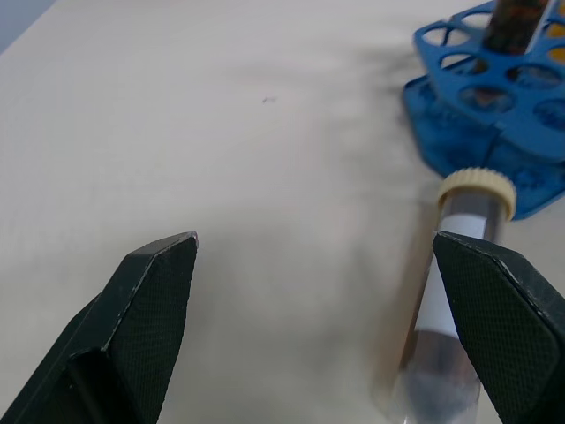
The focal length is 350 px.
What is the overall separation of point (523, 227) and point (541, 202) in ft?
0.062

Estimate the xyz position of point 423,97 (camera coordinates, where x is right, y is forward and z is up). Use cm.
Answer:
(10.0, 24.5, 8.3)

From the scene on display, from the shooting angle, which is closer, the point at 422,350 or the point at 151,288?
the point at 151,288

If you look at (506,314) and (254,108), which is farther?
(254,108)

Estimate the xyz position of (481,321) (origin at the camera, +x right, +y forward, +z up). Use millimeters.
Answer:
(44, 77, -24)

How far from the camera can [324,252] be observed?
0.572 ft

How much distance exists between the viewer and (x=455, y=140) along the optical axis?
0.212m

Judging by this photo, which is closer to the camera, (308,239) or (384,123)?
(308,239)

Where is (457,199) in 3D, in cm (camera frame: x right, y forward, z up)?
(8.0, 15.9, 0.7)

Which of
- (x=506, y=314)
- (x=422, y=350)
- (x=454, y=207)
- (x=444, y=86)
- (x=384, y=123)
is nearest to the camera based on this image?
(x=506, y=314)

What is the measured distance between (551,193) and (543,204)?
0.010m

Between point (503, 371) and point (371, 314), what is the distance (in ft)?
0.277

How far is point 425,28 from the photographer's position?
228 millimetres

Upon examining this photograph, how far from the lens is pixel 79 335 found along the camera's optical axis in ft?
0.192

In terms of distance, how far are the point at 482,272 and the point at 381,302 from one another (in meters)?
0.084

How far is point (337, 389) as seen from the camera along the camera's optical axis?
5.33 inches

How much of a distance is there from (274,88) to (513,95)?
16.2 centimetres

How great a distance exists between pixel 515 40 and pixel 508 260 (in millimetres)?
183

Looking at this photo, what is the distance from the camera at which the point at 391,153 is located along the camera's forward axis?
22.0 centimetres

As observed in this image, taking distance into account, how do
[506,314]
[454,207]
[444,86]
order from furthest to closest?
[444,86] > [454,207] > [506,314]

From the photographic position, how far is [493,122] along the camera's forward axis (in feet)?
0.540

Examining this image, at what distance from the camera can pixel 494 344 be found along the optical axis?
7.3 centimetres

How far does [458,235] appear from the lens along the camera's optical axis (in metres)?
0.092
